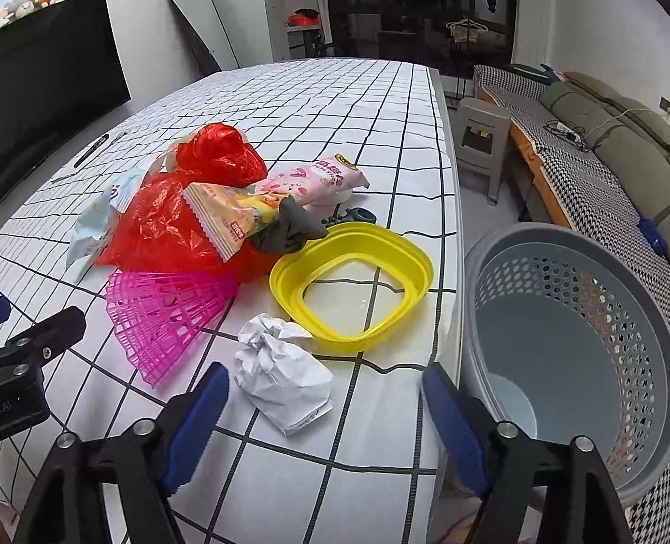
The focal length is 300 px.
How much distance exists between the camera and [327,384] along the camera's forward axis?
107 mm

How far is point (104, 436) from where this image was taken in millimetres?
104

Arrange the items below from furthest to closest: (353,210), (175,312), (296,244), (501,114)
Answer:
(501,114)
(353,210)
(296,244)
(175,312)

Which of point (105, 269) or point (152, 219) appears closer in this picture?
point (152, 219)

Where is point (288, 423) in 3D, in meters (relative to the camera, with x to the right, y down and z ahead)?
(-0.018, 0.060, 0.107)

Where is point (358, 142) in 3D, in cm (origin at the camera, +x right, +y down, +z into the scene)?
(2.6, -13.9, 29.6)

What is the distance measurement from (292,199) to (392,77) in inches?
24.23

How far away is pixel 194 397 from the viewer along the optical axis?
8.3 centimetres

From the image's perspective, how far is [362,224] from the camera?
0.17 metres

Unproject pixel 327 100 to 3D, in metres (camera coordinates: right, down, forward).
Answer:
(-0.010, -0.279, 0.423)

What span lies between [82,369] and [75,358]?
1.5 cm

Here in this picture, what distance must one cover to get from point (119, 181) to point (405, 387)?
0.21 m

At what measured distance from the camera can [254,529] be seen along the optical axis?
82mm

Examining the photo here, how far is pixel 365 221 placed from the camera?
0.19 metres

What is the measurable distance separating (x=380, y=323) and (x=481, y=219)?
145.9 centimetres

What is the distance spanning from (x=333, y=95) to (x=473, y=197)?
1.33 meters

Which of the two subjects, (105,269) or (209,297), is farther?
(105,269)

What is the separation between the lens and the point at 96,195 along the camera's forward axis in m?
0.29

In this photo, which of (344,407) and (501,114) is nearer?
(344,407)

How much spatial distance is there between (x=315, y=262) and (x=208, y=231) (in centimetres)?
6.4

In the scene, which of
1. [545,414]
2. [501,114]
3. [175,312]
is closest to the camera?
[175,312]

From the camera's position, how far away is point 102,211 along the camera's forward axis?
0.528ft

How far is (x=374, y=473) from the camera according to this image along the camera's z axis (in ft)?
0.32
